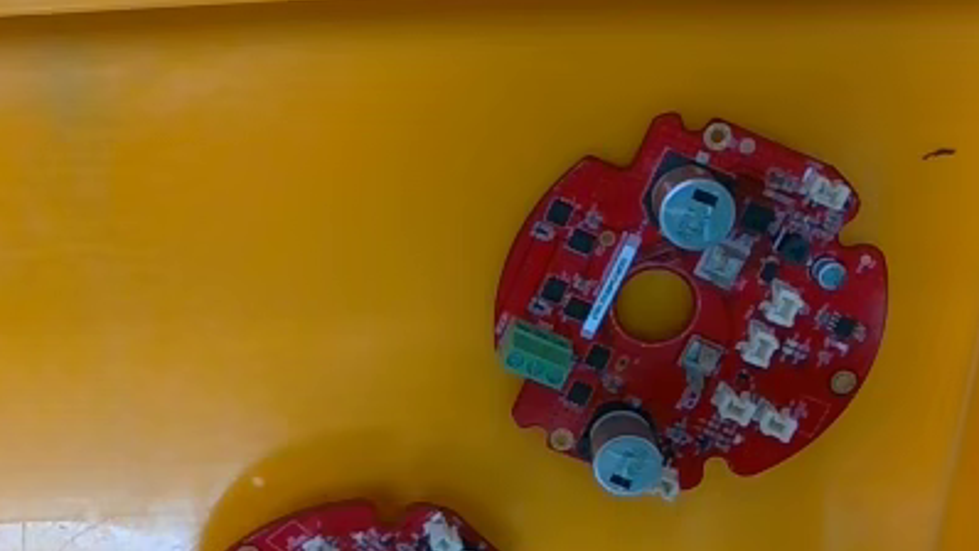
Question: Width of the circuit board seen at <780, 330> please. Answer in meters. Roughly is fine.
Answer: 0.09

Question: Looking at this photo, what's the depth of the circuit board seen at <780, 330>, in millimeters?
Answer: 229

